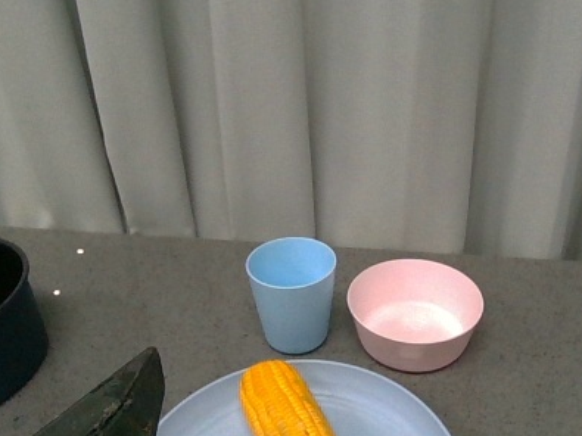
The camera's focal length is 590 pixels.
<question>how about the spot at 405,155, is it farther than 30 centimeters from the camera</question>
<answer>Yes.</answer>
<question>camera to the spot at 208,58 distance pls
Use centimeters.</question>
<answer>60.9 centimeters.</answer>
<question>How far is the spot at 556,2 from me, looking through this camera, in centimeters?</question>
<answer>51.7 centimeters.</answer>
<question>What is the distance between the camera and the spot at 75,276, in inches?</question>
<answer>25.8 inches.</answer>
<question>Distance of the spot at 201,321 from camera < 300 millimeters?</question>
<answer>No.</answer>
